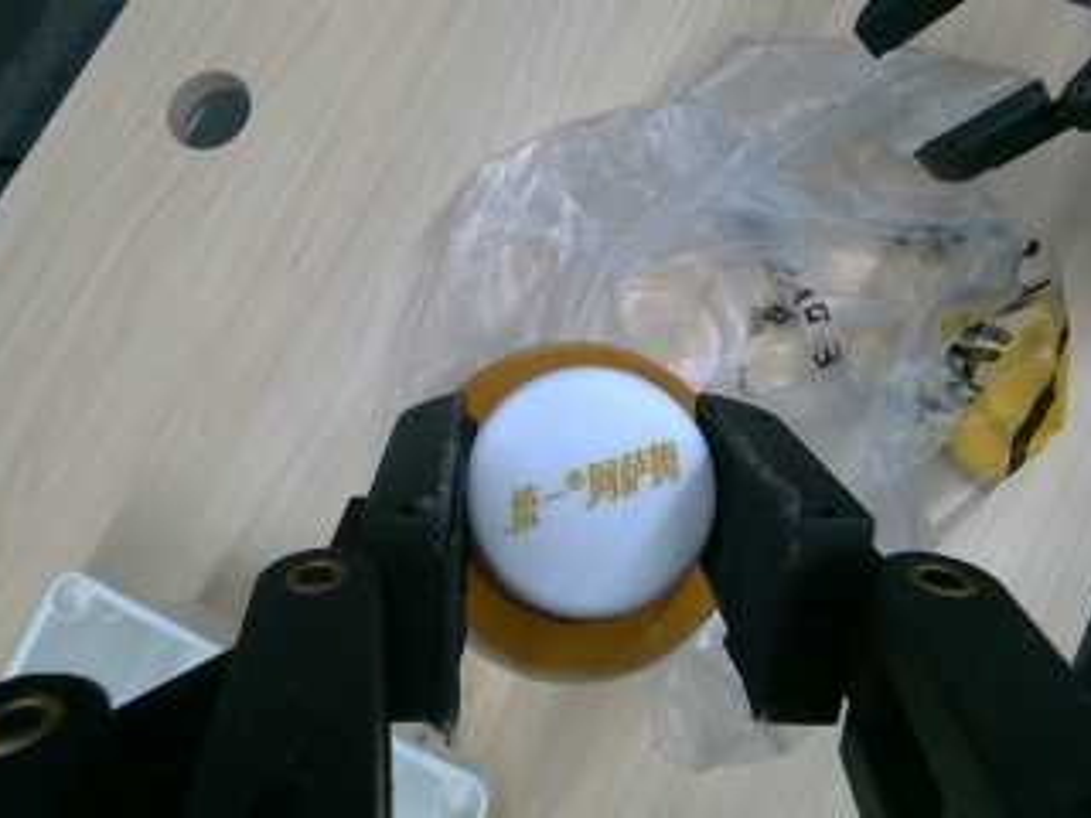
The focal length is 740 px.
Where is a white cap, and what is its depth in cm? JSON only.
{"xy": [591, 468], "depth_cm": 9.1}
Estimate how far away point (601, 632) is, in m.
0.100
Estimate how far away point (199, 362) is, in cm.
39.1
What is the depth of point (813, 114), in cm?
32.8
